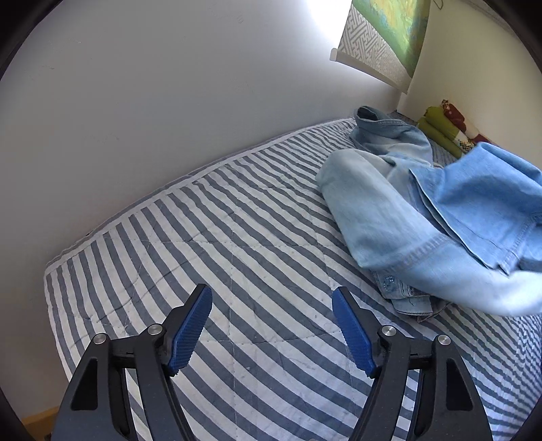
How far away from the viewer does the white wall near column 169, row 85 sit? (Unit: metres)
Somewhere near 0.193 metres.
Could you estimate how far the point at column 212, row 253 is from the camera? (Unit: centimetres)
The point at column 212, row 253 sits about 21.0 centimetres away.
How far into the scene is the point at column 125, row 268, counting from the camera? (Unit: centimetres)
Somewhere near 18.0 centimetres.
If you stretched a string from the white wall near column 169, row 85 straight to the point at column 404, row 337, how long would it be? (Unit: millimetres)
~320 millimetres
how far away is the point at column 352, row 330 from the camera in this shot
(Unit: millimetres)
Estimated at 81 millimetres.
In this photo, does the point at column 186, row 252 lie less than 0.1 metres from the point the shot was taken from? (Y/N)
N.
